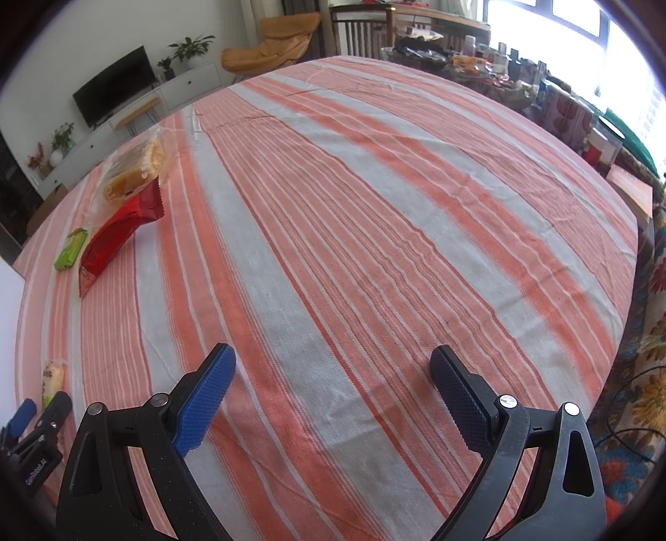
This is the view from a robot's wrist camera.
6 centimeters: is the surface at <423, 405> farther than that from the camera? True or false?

true

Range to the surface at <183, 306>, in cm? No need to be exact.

I'd say 14 centimeters.

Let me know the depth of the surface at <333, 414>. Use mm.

I'd estimate 105 millimeters.

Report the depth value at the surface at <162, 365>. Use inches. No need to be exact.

About 5 inches from the camera.

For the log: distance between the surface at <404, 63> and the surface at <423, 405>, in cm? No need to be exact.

Looks like 79 centimeters.

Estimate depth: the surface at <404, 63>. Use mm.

I'd say 512 millimeters.

